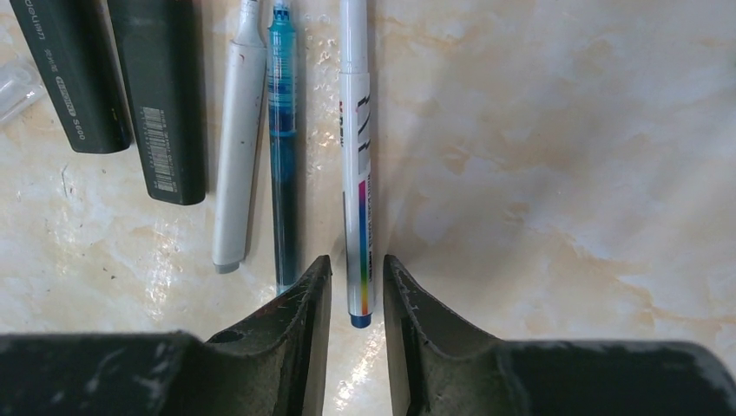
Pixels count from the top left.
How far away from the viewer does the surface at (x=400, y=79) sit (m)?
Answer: 0.122
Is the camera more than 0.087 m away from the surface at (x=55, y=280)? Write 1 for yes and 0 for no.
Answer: 1
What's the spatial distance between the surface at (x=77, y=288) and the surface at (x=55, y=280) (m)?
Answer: 0.014
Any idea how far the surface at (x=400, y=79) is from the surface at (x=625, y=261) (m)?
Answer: 0.101
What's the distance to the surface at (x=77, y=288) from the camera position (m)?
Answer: 0.200
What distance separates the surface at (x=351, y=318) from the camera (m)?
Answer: 0.156
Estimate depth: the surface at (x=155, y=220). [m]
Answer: 0.169
